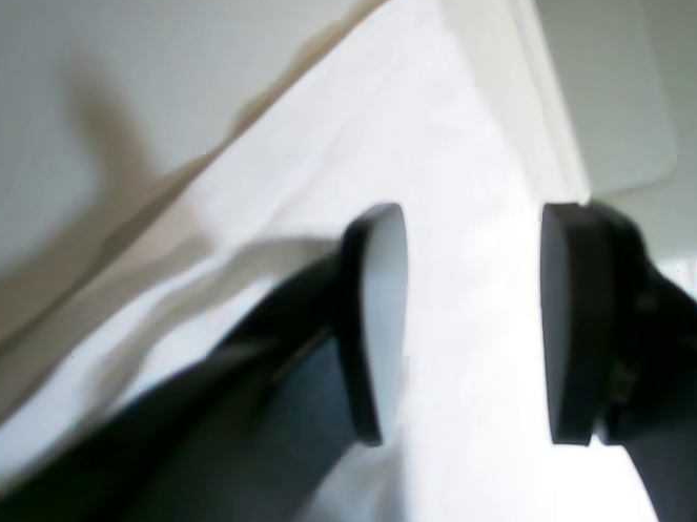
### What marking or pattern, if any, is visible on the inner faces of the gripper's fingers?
The inner faces of the gripper's fingers appear plain, with no visible marking or pattern.

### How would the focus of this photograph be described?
Soft and blurry

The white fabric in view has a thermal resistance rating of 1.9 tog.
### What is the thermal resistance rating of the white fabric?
1.9 tog

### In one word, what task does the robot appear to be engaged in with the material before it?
Folding

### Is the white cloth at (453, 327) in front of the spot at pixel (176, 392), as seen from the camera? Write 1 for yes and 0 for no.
0

